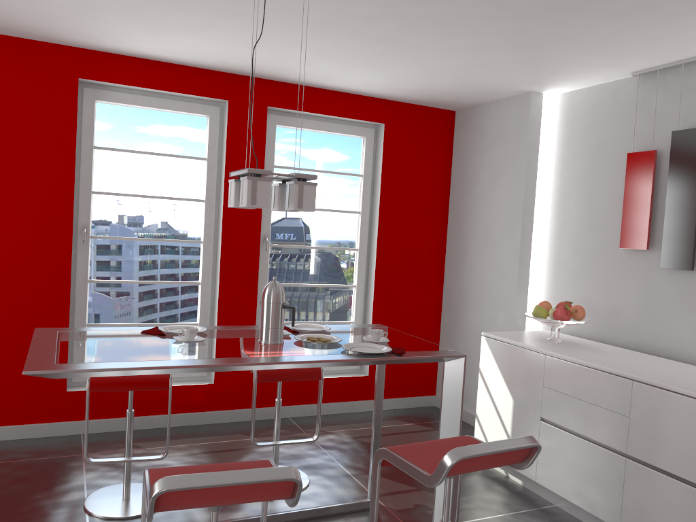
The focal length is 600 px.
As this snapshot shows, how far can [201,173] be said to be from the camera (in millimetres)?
4488

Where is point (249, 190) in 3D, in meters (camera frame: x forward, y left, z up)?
(2.41, 0.39, 0.28)

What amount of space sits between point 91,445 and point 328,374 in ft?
6.15

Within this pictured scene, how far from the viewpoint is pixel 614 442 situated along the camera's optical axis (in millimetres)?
3061

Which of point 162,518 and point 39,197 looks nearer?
point 162,518

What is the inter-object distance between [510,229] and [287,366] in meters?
2.75

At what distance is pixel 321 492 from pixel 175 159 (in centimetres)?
253

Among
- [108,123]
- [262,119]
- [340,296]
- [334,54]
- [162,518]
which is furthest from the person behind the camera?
[340,296]

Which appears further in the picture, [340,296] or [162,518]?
[340,296]

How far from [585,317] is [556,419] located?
98cm

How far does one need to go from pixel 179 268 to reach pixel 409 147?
213 centimetres

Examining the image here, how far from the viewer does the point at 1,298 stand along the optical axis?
3.89 meters

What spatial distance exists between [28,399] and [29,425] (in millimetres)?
171

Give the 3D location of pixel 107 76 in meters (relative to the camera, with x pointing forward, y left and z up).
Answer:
(4.06, 1.62, 1.24)

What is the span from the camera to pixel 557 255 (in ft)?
14.4

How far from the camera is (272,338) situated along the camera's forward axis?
8.46 ft

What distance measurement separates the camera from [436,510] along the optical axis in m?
2.71

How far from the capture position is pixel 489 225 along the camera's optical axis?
15.6 ft

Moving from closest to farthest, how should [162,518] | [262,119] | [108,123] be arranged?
[162,518] → [108,123] → [262,119]

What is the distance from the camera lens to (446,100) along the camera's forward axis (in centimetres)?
485

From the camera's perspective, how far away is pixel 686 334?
3.46 metres

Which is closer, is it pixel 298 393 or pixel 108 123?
pixel 108 123

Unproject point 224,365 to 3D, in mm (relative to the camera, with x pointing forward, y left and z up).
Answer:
(2166, 443, -375)
